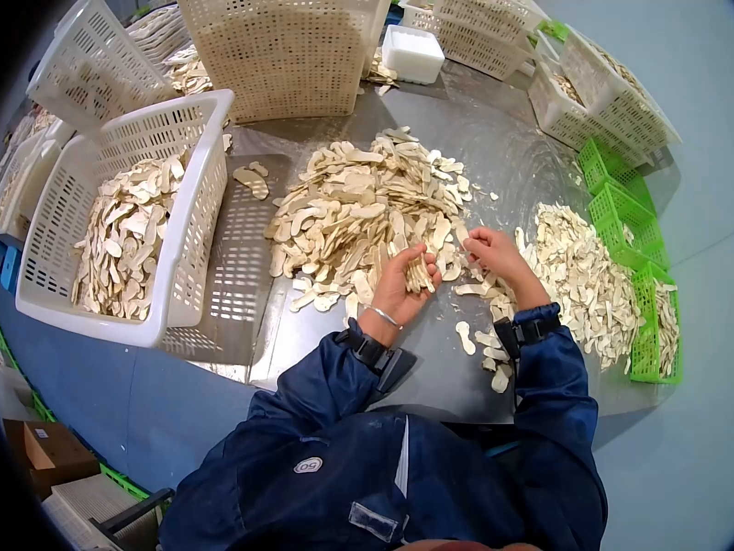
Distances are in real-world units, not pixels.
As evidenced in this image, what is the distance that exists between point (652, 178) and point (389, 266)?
114.2 cm

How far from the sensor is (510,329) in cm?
40.6

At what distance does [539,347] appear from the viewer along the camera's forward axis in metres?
0.35

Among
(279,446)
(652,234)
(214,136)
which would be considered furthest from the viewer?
(652,234)

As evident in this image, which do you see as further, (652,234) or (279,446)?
(652,234)

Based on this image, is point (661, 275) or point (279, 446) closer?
point (279, 446)

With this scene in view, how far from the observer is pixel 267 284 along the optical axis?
18.22 inches

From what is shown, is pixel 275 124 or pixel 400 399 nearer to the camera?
pixel 400 399

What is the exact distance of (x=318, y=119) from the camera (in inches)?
24.34

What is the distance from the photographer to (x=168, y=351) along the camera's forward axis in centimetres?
40.0

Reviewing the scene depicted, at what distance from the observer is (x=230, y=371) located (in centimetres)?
40.6

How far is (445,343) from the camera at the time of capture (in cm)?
45.1

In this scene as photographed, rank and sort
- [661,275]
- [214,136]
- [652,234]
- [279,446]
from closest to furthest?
[279,446] → [214,136] → [661,275] → [652,234]

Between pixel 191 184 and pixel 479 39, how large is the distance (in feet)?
3.55

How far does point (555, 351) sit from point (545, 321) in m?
0.05

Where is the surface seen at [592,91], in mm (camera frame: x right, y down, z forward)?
(670, -576, 509)

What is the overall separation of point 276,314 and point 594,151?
3.377 ft

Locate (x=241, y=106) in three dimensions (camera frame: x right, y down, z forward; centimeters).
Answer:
(-30.9, -39.2, 52.9)

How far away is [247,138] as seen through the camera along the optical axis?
0.57m

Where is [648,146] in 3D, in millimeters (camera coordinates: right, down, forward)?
(964, -461, 516)

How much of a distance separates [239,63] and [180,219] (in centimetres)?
35.5

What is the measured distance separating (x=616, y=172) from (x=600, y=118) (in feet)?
1.04

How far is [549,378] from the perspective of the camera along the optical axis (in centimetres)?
32.1
